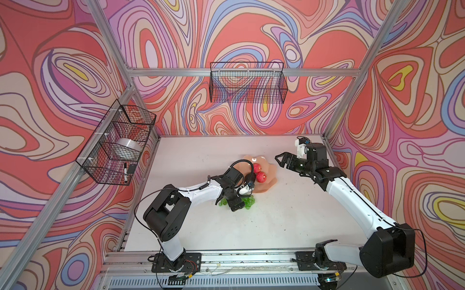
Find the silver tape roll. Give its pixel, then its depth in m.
(135, 146), 0.745 m
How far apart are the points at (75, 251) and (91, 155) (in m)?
0.336
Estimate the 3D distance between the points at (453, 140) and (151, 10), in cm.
118.0
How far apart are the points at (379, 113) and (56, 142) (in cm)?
126.5
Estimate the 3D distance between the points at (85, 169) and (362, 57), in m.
1.302
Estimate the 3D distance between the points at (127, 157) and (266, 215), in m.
0.693
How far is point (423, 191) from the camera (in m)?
0.633
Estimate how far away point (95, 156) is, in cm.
67.2
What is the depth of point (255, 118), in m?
1.180
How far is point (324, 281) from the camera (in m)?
0.720
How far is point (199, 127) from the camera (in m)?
1.226
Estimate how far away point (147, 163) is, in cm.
113.9
